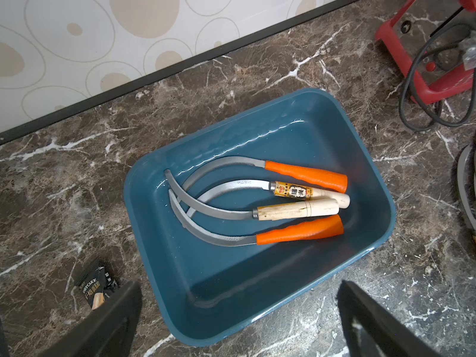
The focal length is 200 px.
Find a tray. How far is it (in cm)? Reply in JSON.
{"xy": [217, 286], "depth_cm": 31.7}
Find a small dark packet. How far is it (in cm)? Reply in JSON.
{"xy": [97, 284], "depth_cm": 29.2}
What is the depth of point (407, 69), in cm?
38.4
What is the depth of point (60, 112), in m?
0.379
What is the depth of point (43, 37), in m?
0.284
